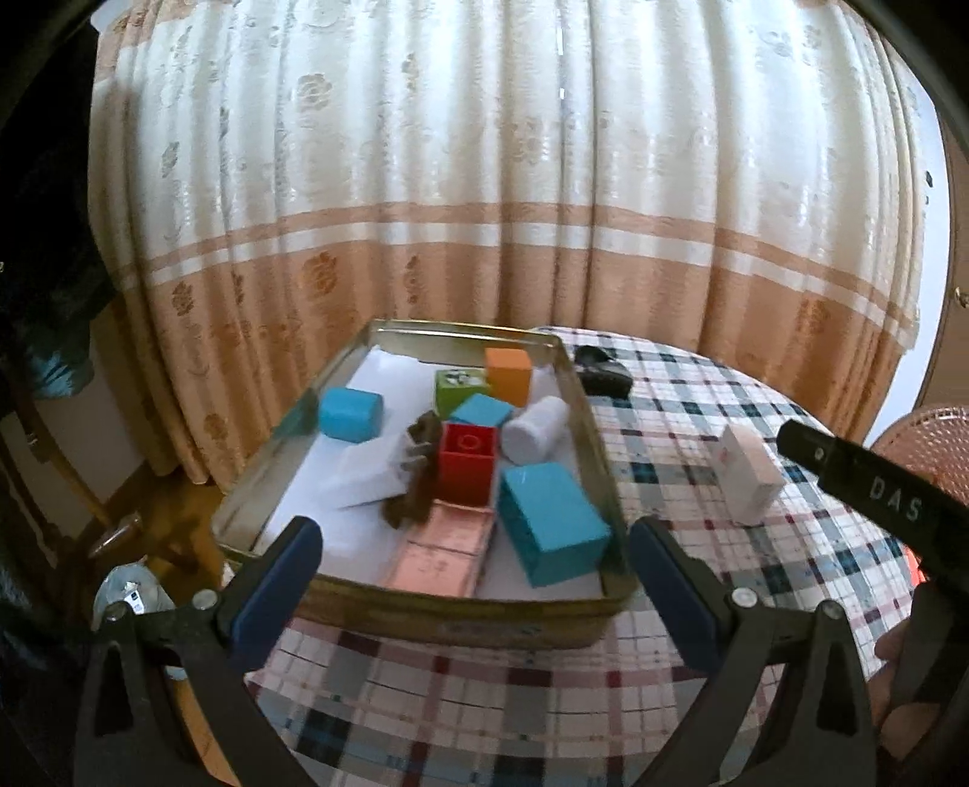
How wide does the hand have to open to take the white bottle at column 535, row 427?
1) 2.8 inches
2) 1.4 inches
2
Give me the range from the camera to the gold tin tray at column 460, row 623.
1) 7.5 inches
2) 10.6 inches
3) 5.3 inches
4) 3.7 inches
3
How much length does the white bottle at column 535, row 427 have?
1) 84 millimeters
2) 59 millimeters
2
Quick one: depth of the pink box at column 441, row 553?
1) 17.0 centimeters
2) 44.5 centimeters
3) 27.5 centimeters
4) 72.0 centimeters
1
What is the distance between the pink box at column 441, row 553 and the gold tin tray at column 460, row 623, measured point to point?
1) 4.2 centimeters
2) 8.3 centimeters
1
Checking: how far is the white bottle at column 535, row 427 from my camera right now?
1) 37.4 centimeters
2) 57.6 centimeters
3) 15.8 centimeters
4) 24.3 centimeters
4
